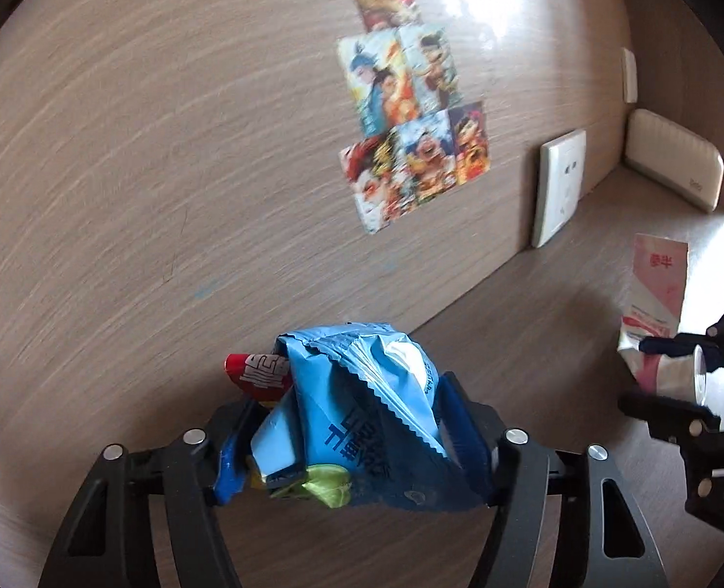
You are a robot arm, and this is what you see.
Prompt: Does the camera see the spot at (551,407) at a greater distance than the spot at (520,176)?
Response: nope

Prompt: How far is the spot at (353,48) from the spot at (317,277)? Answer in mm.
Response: approx. 91 mm

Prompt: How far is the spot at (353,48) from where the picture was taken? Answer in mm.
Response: approx. 77 mm

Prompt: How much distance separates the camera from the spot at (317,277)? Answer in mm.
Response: approx. 123 mm

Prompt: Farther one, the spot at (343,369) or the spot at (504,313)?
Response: the spot at (504,313)

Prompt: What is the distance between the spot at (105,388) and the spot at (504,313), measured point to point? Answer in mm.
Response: approx. 221 mm

